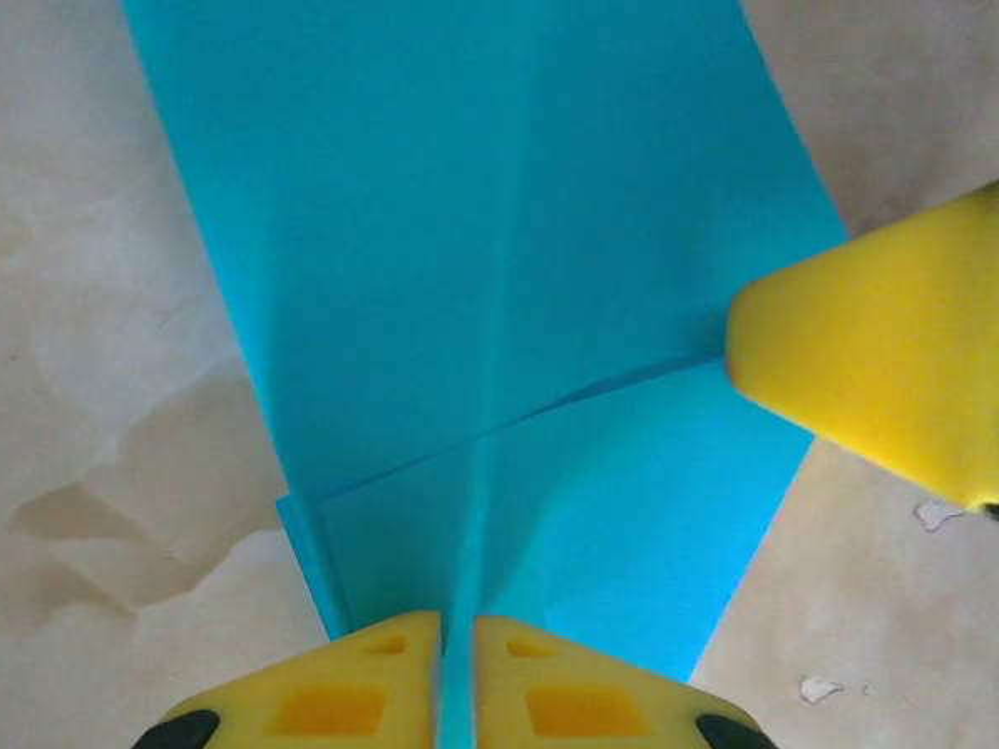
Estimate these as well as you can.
Ignoring sideways offset, the paper seen at (497, 251) is ahead of the fingertips along the gripper's axis by 44 millimetres.
To line the gripper up with the paper seen at (497, 251), it should move 7 millimetres right and 46 millimetres up.
